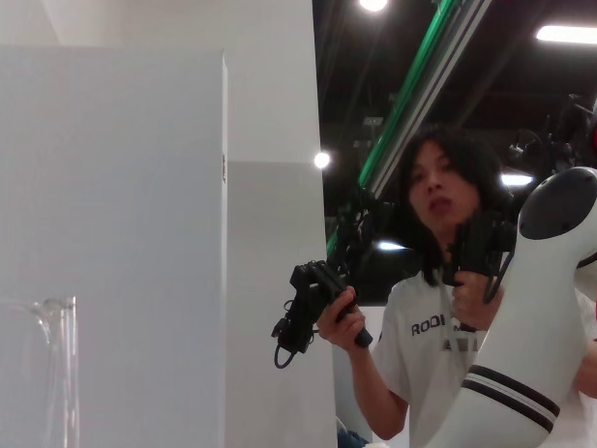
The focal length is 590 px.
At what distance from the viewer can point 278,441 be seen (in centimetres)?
173.8

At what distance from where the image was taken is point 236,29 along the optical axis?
2.348 metres

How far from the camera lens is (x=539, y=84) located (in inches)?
173.41

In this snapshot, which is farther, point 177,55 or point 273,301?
point 273,301

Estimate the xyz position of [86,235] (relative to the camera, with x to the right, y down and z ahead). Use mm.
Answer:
(-296, 16, 825)

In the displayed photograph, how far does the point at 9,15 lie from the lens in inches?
44.84

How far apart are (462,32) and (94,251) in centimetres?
290.6

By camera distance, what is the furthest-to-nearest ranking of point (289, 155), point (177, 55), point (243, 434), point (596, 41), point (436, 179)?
point (596, 41) → point (289, 155) → point (243, 434) → point (436, 179) → point (177, 55)

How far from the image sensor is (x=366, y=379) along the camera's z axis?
3.858ft

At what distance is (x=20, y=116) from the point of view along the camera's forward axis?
887mm

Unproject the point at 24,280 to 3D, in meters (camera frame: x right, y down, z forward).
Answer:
(-0.365, 0.075, 0.789)

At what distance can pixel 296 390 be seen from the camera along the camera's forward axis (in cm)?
180.7

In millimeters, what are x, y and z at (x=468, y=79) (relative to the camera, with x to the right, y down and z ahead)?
(1248, -1059, 4382)

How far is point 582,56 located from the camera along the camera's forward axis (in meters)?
4.096

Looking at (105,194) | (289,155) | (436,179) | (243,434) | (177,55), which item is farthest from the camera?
(289,155)

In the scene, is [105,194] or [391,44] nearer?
[105,194]

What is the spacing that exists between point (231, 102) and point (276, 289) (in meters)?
0.748

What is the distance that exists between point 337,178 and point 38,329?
5.626 metres

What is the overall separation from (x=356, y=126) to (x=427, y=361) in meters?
4.393

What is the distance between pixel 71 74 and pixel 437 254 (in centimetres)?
76.5

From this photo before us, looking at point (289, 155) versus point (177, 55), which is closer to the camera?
point (177, 55)

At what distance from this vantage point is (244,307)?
74.81 inches

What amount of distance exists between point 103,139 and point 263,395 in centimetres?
112.8
